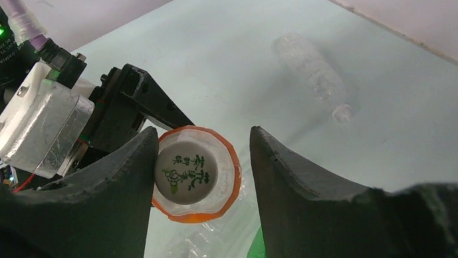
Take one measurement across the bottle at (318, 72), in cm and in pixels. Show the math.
Physical span: about 5.6 cm
Endpoints: (306, 85), (328, 64)
Apparent span = sqrt((328 - 306)^2 + (85 - 64)^2) = 30 px
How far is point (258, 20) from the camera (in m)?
0.713
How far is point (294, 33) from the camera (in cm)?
65.1
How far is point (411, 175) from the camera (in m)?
0.430
